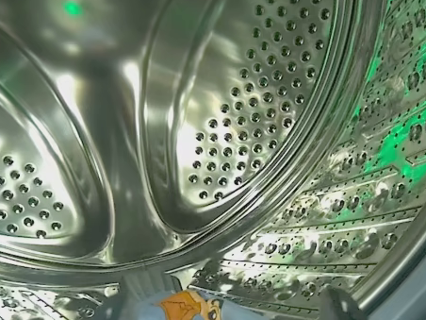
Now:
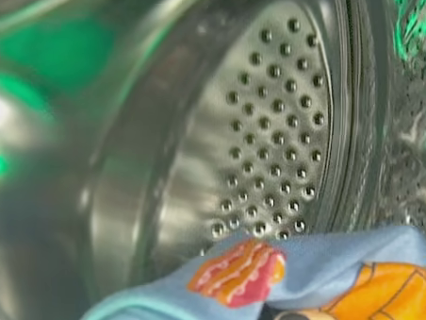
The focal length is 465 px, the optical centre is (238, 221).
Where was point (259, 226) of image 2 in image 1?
[267, 96]
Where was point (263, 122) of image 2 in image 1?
[281, 10]
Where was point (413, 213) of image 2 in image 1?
[380, 94]
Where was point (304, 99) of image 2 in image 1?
out of view
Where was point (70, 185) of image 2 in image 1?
[136, 36]
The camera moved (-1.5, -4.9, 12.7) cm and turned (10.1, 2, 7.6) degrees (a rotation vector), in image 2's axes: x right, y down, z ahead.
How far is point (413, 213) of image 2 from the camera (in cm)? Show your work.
In image 1: (380, 94)
Lens distortion: small
Without the rotation = (380, 94) rotated by (-10.1, -2, -7.6) degrees = (346, 164)
Shift in x = 346 − 413 = -67 px
Pixels from centre = 346 − 238 = 108 px
Depth = (focal length × move right − pixels from centre × move ahead) ÷ shift = (465 × (-1.5) − 108 × 12.7) ÷ (-67) = (-697.5 − 1371.6) ÷ (-67) = -2069.1 ÷ (-67) = 30.9 cm
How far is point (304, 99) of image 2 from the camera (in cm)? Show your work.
In image 1: out of view, so can't triangulate
Estimated depth ≈ 32.9 cm
